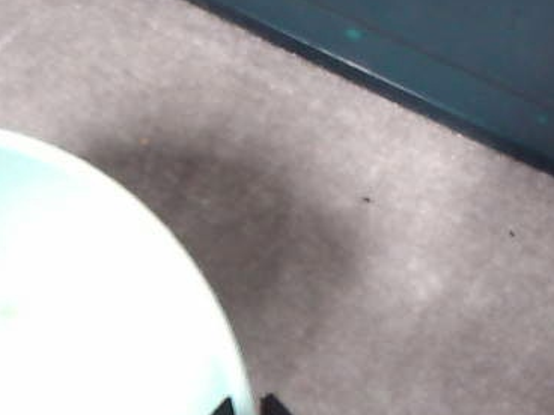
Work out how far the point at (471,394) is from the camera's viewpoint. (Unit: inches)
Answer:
It's 6.2 in away.
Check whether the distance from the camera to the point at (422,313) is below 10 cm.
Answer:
no
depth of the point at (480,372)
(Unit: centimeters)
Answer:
The depth is 15.7 cm.
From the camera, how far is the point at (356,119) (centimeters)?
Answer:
Its depth is about 17.2 cm.
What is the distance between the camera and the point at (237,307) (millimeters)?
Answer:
It's about 167 mm away.
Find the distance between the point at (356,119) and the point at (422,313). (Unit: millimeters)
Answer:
Looks like 51 mm.
